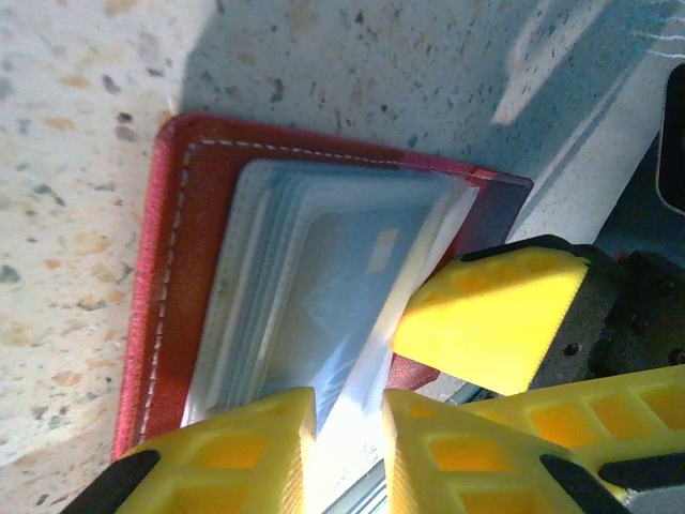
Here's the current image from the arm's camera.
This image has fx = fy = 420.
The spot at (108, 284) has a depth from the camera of 6.1 centimetres.
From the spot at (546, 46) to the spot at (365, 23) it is 9.2 centimetres.
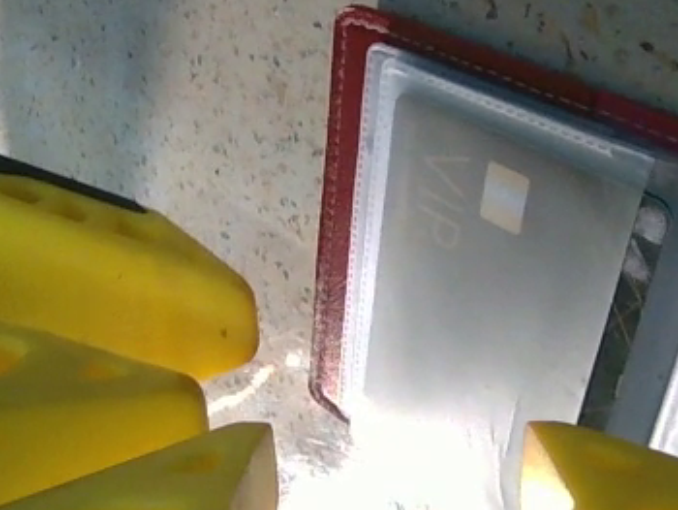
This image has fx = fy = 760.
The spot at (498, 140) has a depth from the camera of 12.2 centimetres.
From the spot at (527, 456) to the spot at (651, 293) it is 3.7 centimetres.
